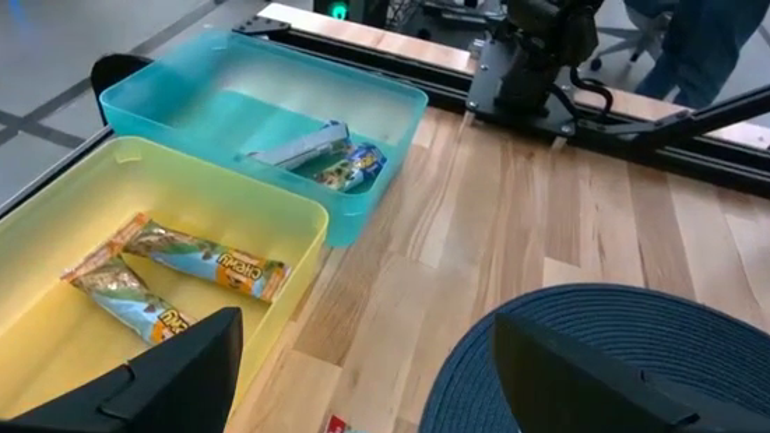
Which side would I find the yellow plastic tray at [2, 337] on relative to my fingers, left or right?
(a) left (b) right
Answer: (a) left
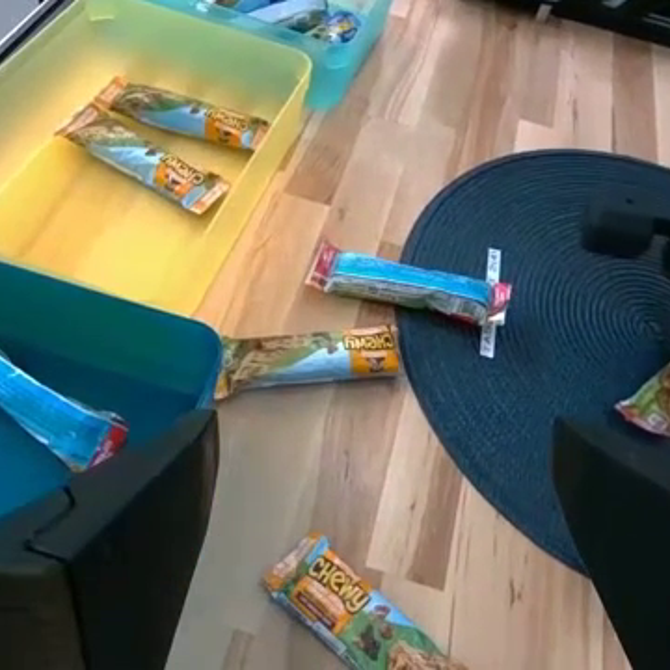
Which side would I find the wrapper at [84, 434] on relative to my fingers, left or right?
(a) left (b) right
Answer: (a) left
